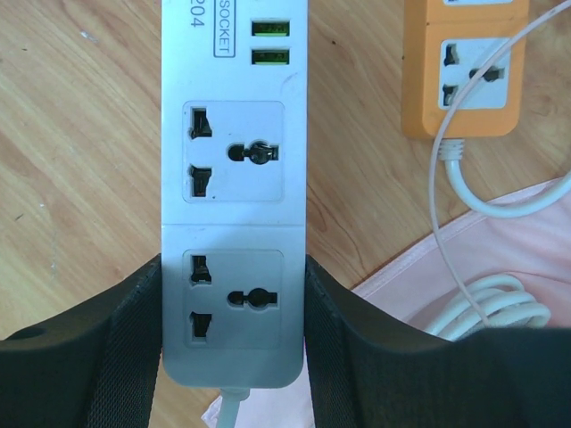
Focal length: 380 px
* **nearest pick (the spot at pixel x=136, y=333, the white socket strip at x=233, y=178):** spot at pixel x=136, y=333
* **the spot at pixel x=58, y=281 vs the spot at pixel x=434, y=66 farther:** spot at pixel x=58, y=281
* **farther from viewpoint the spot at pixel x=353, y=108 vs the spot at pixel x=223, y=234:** spot at pixel x=353, y=108
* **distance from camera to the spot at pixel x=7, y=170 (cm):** 22.1
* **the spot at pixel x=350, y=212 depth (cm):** 23.9
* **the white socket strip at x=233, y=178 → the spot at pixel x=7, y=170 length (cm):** 18.2
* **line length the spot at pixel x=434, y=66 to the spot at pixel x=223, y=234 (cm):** 14.2
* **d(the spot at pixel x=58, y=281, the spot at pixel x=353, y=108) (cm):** 21.4
